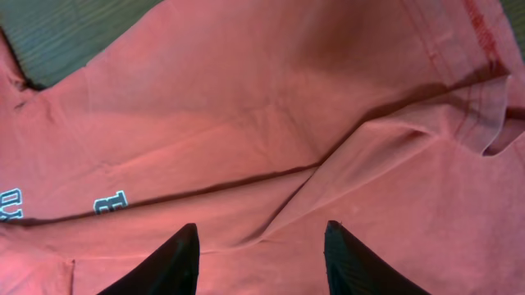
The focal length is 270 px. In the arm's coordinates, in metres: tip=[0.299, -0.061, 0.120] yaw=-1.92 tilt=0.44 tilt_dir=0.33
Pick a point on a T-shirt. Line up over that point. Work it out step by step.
T-shirt: at (267, 118)
Spot straight below the gripper: (305, 175)
Offset right in the image ≈ -0.033 m
Offset up in the image ≈ 0.047 m
Image right, in the arm's axes = (cos(yaw), sin(yaw)) = (cos(-1.92), sin(-1.92)) = (-0.342, -0.940)
Image up, in the arm's axes = (-sin(yaw), cos(yaw)) = (0.940, -0.342)
Move = offset right · image right + offset up · image up = -0.033 · (-0.342, -0.940) + 0.047 · (0.940, -0.342) = (0.055, 0.015) m
Target = tip + move = (0.299, -0.061) + (0.055, 0.015) = (0.354, -0.046) m
Distance to move = √(0.055² + 0.015²) = 0.057 m
Already lined up (within 0.02 m)? 0.057 ≥ 0.02, so no
